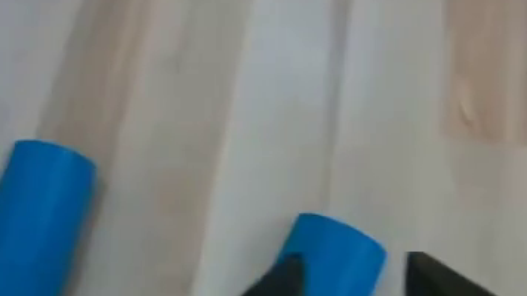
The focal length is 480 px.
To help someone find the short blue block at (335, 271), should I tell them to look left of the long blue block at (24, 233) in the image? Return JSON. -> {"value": "no"}
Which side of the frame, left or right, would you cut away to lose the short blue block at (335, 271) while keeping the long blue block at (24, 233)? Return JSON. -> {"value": "right"}
